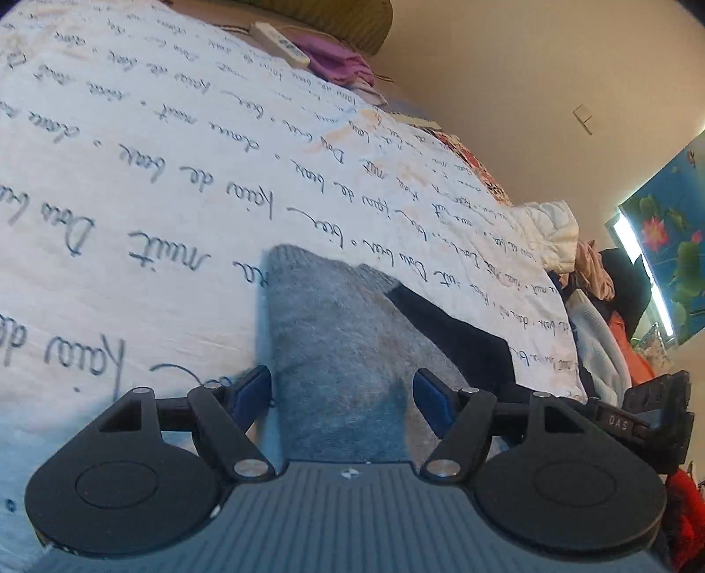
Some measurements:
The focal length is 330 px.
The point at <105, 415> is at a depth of 69 millimetres.
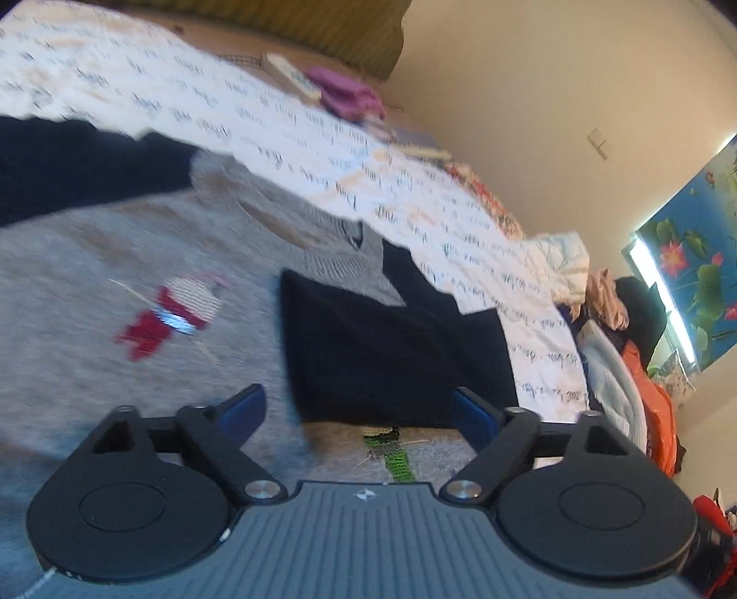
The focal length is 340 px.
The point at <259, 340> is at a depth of 193 millimetres.
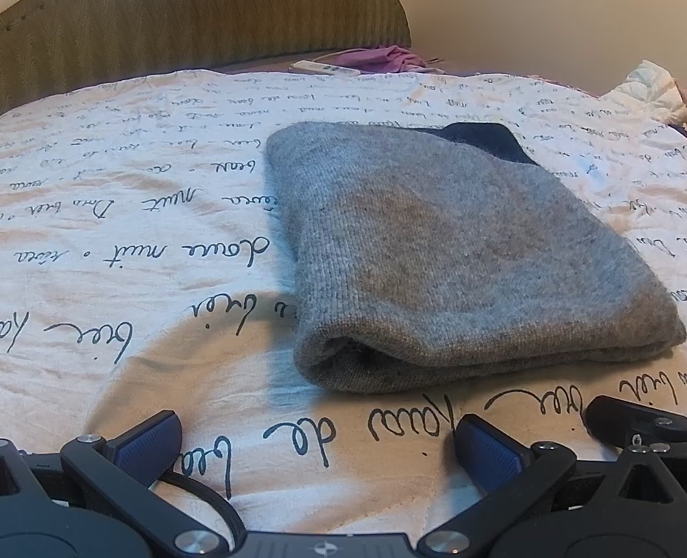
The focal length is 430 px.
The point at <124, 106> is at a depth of 523 millimetres.
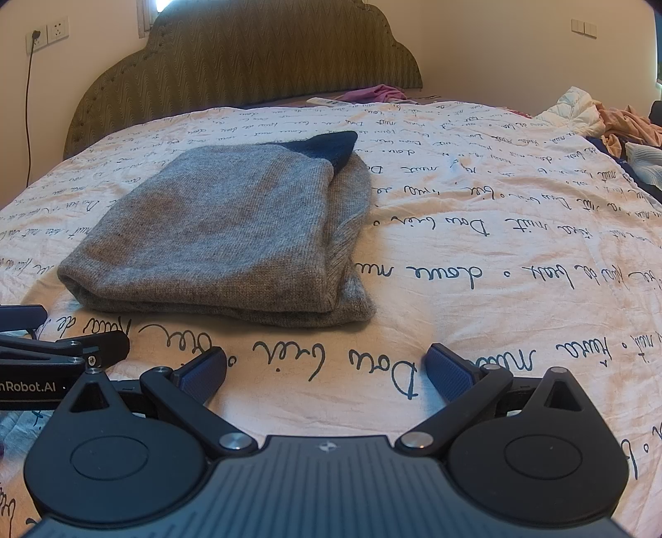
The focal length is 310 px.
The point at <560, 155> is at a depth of 399 millimetres.
